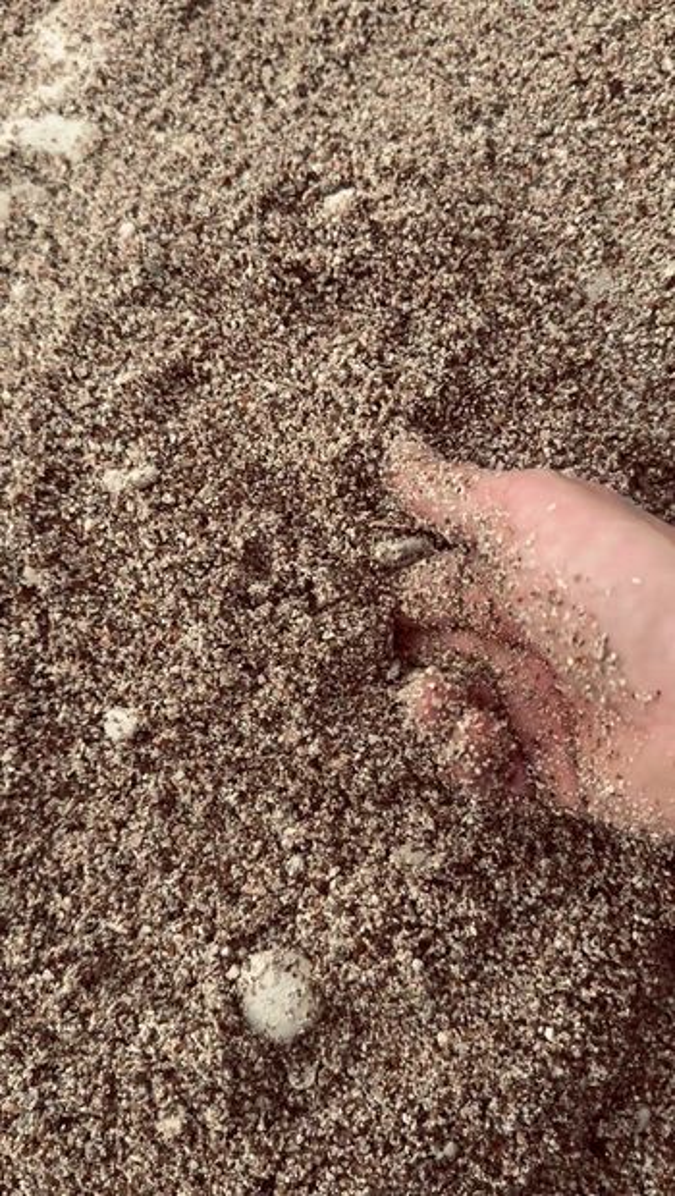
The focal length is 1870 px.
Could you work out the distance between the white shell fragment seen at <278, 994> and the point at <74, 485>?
0.147 metres
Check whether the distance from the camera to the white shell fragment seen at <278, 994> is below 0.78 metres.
yes
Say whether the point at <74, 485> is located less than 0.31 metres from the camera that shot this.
no
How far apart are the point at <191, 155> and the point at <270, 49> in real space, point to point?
0.047 metres
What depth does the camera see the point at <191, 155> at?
0.544 metres
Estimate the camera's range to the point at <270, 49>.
0.563 metres
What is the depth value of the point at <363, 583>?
0.495 metres
